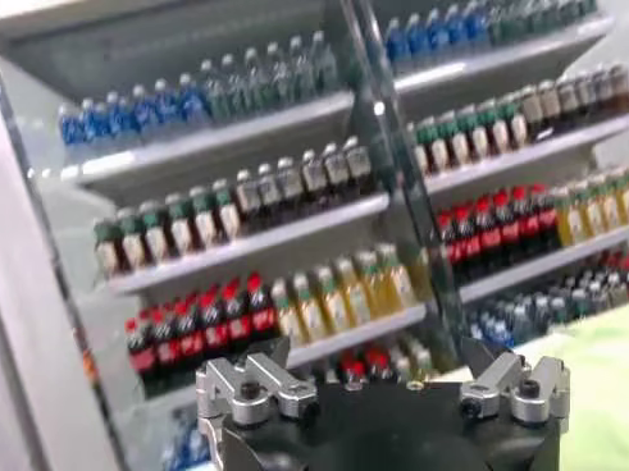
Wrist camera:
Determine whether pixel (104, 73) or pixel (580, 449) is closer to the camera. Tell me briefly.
Pixel (580, 449), by the look of it.

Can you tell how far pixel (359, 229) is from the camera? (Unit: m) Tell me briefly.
Depth: 1.32 meters.

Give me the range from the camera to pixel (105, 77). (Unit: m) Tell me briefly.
1.26 meters or so.

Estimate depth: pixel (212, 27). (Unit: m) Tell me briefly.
Depth: 1.24 meters.

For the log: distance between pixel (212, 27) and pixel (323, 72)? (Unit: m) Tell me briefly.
Best guess: 0.34 meters.

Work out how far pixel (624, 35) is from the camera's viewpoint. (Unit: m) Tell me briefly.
1.36 meters or so.

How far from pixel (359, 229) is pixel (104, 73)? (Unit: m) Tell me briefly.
I get 0.86 meters.

